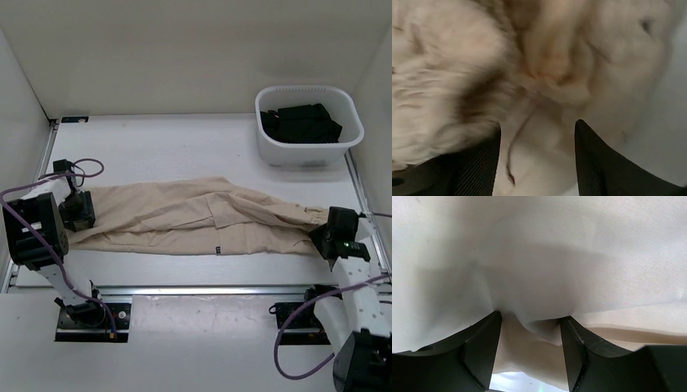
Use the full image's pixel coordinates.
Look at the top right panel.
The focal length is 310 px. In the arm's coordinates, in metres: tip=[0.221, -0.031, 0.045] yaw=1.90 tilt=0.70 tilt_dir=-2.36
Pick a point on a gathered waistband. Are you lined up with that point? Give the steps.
Gathered waistband: pixel (533, 17)
Going straight down, the gripper lands at: (551, 113)
Error right in the picture ≈ -0.009 m
Error up in the picture ≈ 0.052 m
Picture right, in the arm's axes = (cos(yaw), sin(yaw)) = (cos(1.90), sin(1.90)) = (-0.323, 0.946)
Picture up, in the arm's axes = (-sin(yaw), cos(yaw)) = (-0.946, -0.323)
Move = error right * picture right + error up * picture up = -0.009 * (-0.323, 0.946) + 0.052 * (-0.946, -0.323) = (-0.046, -0.025) m
Target = tip + move = (0.221, -0.031) + (-0.046, -0.025) = (0.175, -0.056) m
Length of the move = sqrt((-0.046)^2 + (-0.025)^2) = 0.052 m
Lined up (within 0.02 m)? 0.052 >= 0.02, so no
